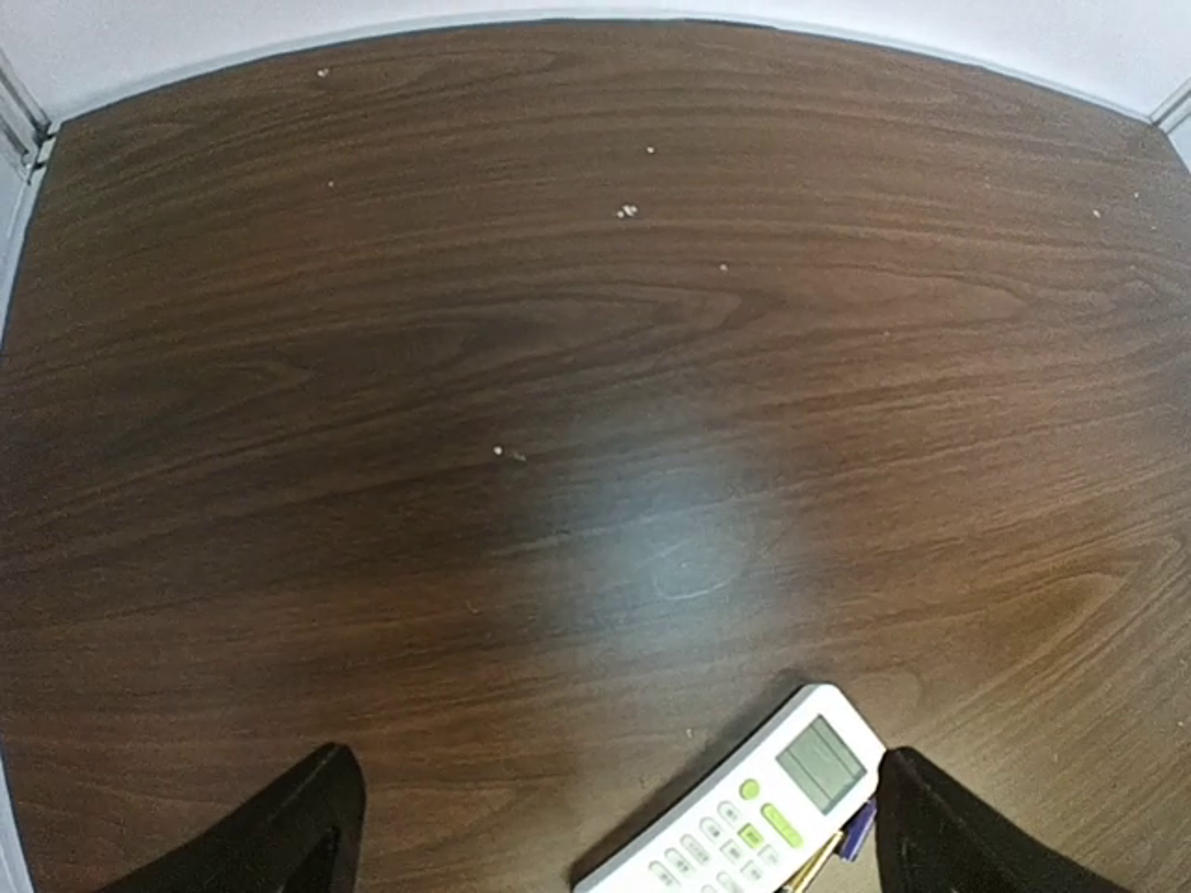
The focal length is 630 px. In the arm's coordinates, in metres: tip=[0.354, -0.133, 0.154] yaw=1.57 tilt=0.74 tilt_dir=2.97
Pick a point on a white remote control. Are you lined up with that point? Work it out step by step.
White remote control: at (767, 810)
Going straight down, the gripper lands at: (562, 713)
Offset right in the picture ≈ 0.079 m
Offset up in the picture ≈ -0.041 m
Picture right, in the arm's axes = (cos(yaw), sin(yaw)) = (cos(1.57), sin(1.57)) = (0.001, 1.000)
Picture up, in the arm's axes = (-sin(yaw), cos(yaw)) = (-1.000, 0.001)
Move = offset right × picture right + offset up × picture up = 0.079 × (0.001, 1.000) + (-0.041) × (-1.000, 0.001) = (0.041, 0.079) m
Target = tip + move = (0.354, -0.133) + (0.041, 0.079) = (0.395, -0.054) m
Distance to move = √(0.041² + 0.079²) = 0.089 m
Lined up (within 0.02 m)? 0.089 ≥ 0.02, so no
